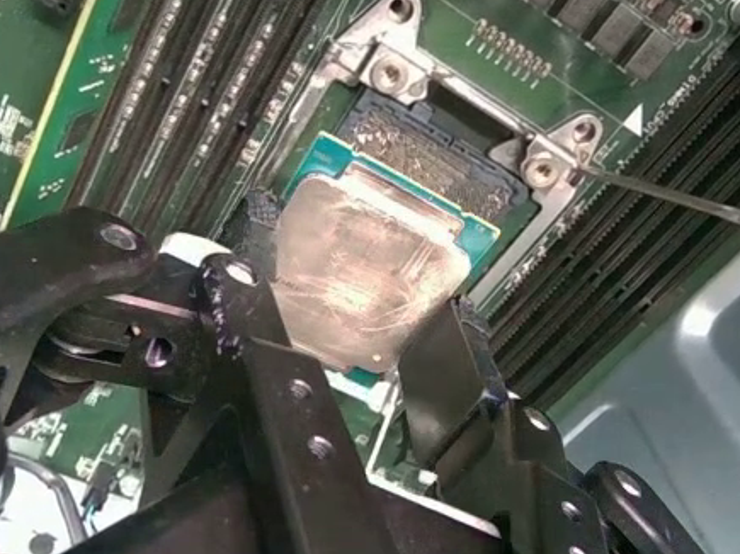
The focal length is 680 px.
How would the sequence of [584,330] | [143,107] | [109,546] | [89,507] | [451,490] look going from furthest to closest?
[89,507]
[584,330]
[143,107]
[451,490]
[109,546]

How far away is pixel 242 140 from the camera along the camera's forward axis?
0.552 feet

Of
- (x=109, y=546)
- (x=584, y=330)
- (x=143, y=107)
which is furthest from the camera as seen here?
(x=584, y=330)

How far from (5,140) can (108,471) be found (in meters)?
0.121

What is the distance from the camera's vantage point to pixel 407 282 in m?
0.147

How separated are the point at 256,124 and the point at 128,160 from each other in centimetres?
3.4

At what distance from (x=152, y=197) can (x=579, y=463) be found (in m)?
0.152

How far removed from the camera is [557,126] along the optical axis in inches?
6.90

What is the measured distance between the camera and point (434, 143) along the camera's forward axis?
172 mm

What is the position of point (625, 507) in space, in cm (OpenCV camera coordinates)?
(4.0, 3.7, 10.8)

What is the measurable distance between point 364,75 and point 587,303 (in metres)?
0.095

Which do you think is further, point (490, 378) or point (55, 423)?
point (55, 423)

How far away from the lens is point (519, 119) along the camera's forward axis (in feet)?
0.557

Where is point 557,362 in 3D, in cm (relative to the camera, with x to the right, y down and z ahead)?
(5.8, 2.7, 21.4)

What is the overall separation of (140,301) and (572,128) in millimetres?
120

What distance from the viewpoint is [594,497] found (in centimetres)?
11.1

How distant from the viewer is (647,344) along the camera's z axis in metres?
0.213

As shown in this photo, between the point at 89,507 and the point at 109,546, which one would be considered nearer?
the point at 109,546

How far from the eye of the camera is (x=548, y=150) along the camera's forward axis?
6.81 inches

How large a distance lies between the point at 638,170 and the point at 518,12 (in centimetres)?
5.3

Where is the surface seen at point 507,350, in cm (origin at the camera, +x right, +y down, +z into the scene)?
(4.2, 2.3, 21.0)

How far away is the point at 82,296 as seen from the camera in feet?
0.291
